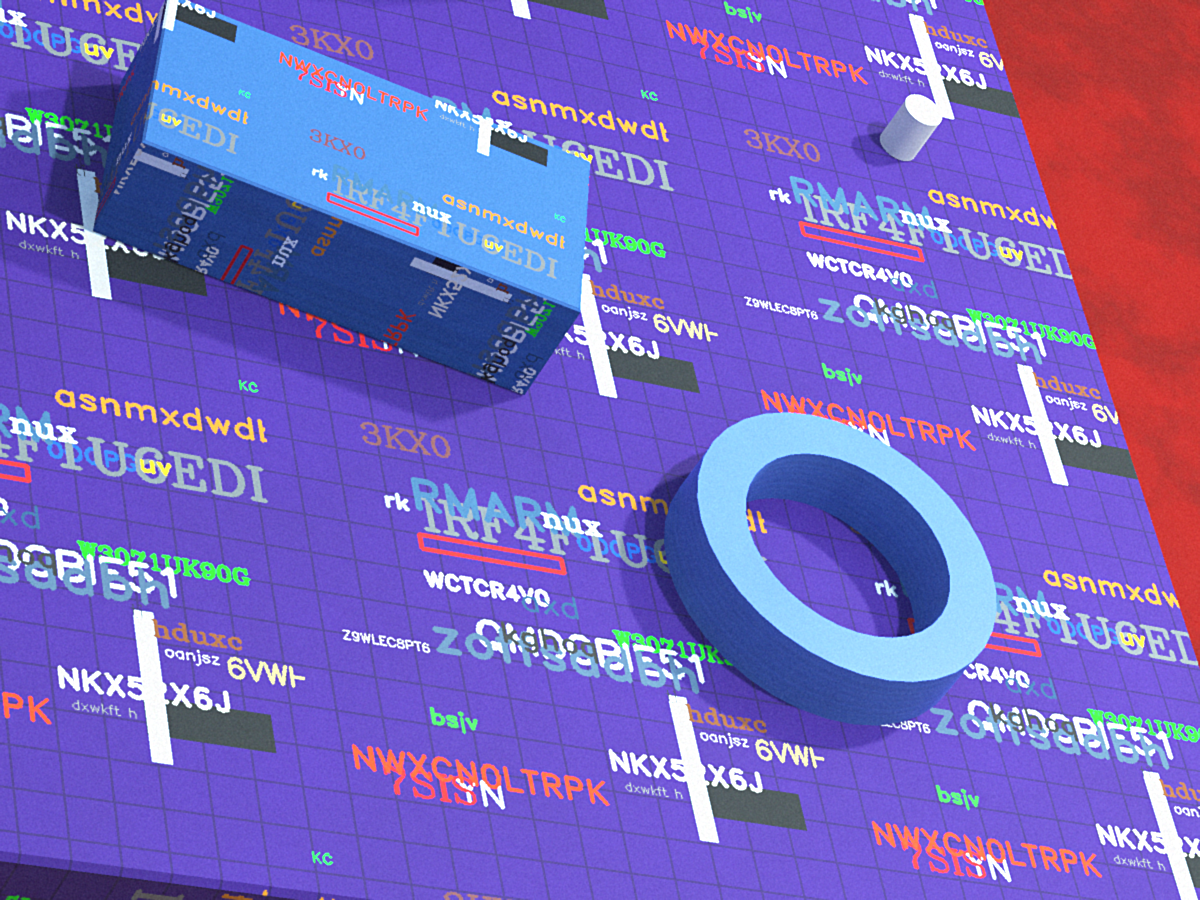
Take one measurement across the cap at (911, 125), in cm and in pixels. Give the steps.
Real size ≈ 2.4 cm
Endpoints: (891, 154), (930, 101)
Size in the image = sqrt((930 - 891)^2 + (154 - 101)^2) = 66 px
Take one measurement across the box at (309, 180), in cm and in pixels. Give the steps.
Real size ≈ 16.2 cm
Endpoints: (116, 106), (581, 284)
Size in the image = sqrt((581 - 116)^2 + (284 - 106)^2) = 498 px
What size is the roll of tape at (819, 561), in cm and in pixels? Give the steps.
Real size ≈ 11.0 cm
Endpoints: (699, 460), (958, 678)
Size in the image = sqrt((958 - 699)^2 + (678 - 460)^2) = 339 px
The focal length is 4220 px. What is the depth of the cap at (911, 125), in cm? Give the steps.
Depth = focal length * real size / size in the image = 4220 * 2.4 / 66 = 153.5 cm
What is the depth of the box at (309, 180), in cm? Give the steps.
Depth = focal length * real size / size in the image = 4220 * 16.2 / 498 = 137.3 cm
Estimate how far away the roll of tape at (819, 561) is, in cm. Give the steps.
Depth = focal length * real size / size in the image = 4220 * 11.0 / 339 = 136.9 cm
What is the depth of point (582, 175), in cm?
140.6
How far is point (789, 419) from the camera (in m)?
1.405
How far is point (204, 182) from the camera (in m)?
1.329
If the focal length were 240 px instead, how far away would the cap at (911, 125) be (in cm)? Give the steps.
Depth = focal length * real size / size in the image = 240 * 2.4 / 66 = 8.7 cm
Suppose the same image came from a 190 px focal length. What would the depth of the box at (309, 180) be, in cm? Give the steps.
Depth = focal length * real size / size in the image = 190 * 16.2 / 498 = 6.2 cm
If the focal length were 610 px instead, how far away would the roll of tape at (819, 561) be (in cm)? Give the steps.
Depth = focal length * real size / size in the image = 610 * 11.0 / 339 = 19.8 cm
